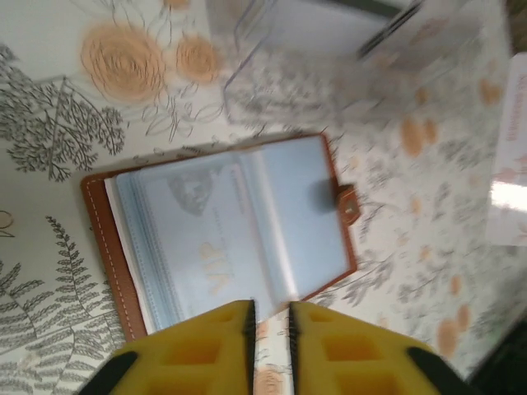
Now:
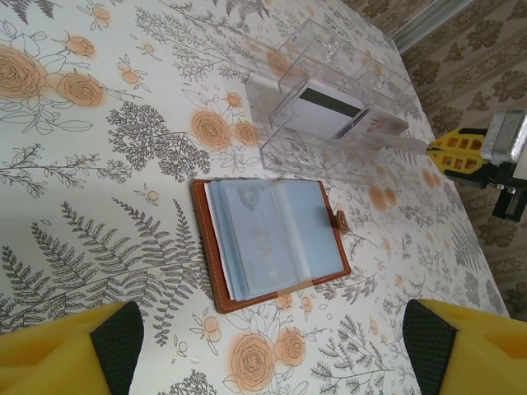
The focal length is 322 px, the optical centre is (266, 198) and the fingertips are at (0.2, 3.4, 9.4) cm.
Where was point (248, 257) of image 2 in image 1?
[189, 297]
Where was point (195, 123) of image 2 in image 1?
[89, 53]
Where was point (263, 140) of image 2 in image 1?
[230, 69]
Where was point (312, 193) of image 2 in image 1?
[308, 159]
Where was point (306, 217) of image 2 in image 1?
[296, 202]
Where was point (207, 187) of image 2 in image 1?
[110, 186]
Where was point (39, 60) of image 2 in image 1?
out of view
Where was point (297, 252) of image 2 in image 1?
[278, 262]
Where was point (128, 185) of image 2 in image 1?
out of view
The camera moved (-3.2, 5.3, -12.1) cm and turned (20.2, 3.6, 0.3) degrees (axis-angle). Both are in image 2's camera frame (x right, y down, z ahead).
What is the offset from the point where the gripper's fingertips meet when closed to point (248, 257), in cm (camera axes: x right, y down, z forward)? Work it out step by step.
Match in image 1: (189, 297)
Lens distortion: small
Corrected for the turn = (189, 297) rotated by (-20.2, -3.6, -0.3) degrees = (150, 448)
Shift in y = 448 - 257 = 191 px
Pixels from centre = 448 - 198 = 250 px
Depth = (focal length * move down - pixels from centre * move ahead) / shift = (322 * 5.3 - 250 * (-12.1)) / 191 = (1706.6 - (-3025)) / 191 = 4731.6 / 191 = 24.8 cm
Right of the camera = (x - centre x) * depth / focal length = (248 - 266) * 24.8 / 322 = -1.4 cm
Down from the camera = (y - centre y) * depth / focal length = (257 - 198) * 24.8 / 322 = 4.5 cm
Offset = (right, down, depth) - fingertips = (-1.4, 4.5, 24.8) - (0.2, 3.4, 9.4) = (-1.6, 1.1, 15.4) cm
If I closed now, would that point be between the fingertips? no
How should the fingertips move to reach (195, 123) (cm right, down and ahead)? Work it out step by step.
Match in image 1: (89, 53)
Lens distortion: small
Corrected for the turn = (89, 53) rotated by (-20.2, -3.6, -0.3) degrees = (78, 173)
Shift in x = 78 - 195 = -117 px
Pixels from centre = 78 - 266 = -188 px
Depth = (focal length * move right - pixels from centre * move ahead) / shift = (322 * (-3.2) - (-188) * (-12.1)) / (-117) = (-1030.4 - 2274.8) / (-117) = -3305.2 / (-117) = 28.2 cm
Right of the camera = (x - centre x) * depth / focal length = (195 - 266) * 28.2 / 322 = -6.2 cm
Down from the camera = (y - centre y) * depth / focal length = (123 - 198) * 28.2 / 322 = -6.6 cm
Offset = (right, down, depth) - fingertips = (-6.2, -6.6, 28.2) - (0.2, 3.4, 9.4) = (-6.4, -10.0, 18.8) cm
If I closed now, would that point be between the fingertips? no
